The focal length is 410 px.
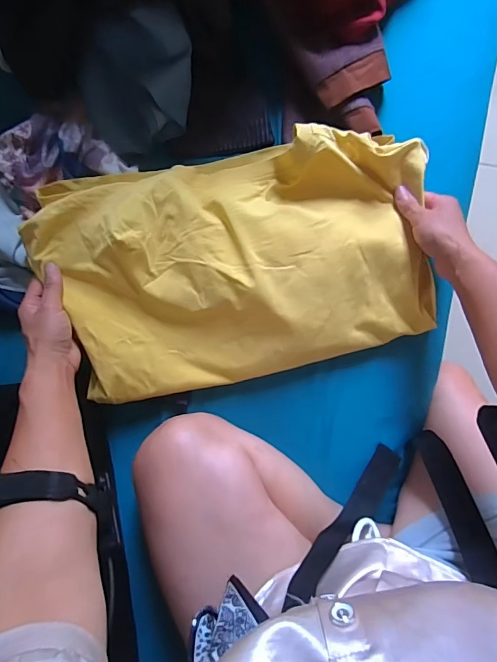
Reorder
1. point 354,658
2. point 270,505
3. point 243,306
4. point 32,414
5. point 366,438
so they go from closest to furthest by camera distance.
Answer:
point 354,658
point 32,414
point 270,505
point 243,306
point 366,438

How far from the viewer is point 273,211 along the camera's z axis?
450mm

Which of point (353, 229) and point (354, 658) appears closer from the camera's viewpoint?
point (354, 658)

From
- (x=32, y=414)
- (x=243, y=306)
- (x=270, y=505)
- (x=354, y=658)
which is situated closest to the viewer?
(x=354, y=658)

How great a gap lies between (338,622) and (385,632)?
23 mm

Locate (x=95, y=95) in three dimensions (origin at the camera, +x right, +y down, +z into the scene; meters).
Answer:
(-0.173, -0.267, 0.460)

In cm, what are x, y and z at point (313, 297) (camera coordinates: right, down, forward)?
(7.2, -3.7, 45.4)

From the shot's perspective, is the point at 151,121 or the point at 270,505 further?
the point at 151,121

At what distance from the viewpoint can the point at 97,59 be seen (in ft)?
1.46

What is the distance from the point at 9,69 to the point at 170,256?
296mm

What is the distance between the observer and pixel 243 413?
505 millimetres

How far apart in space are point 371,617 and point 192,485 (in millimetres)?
213

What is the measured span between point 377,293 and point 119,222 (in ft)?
0.97

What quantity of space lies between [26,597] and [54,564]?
0.077ft

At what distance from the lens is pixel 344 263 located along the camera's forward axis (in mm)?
452

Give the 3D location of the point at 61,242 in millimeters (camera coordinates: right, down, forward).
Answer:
(-198, -94, 431)

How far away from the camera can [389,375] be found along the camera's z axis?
0.51 m

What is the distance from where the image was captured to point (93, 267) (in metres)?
0.44

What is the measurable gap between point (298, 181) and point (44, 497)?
15.12 inches

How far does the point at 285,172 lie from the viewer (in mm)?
447

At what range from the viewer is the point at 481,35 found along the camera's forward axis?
1.685ft

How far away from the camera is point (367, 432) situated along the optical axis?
1.699ft
